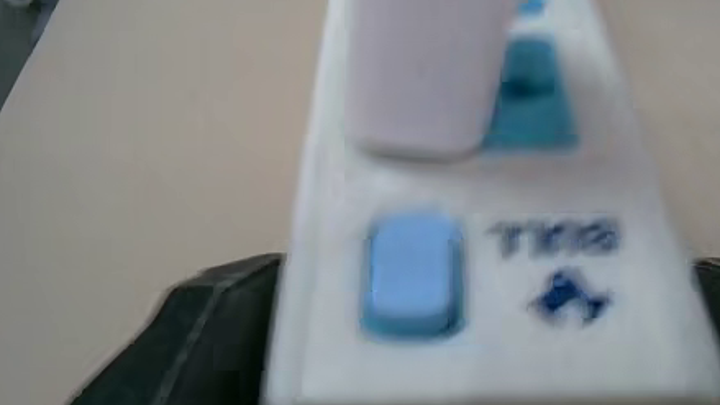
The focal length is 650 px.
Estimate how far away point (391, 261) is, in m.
0.083
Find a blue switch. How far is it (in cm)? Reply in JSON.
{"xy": [412, 277], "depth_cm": 8.1}
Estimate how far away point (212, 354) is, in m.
0.070
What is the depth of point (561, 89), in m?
0.105
